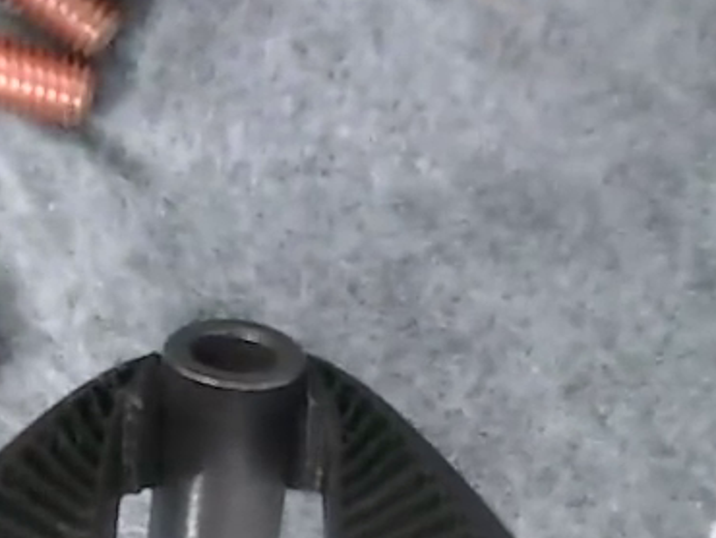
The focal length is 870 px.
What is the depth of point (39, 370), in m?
0.13
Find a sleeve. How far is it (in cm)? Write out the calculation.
Position in the image: (219, 478)
Edge pixels: (153, 464), (302, 464)
Apparent size = 302 - 153 = 149 px
Actual size ≈ 2.0 cm
Depth = focal length * actual size / apparent size = 870 * 2.0 / 149 = 11.7 cm
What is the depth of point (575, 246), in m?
0.13
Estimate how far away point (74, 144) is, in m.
0.12
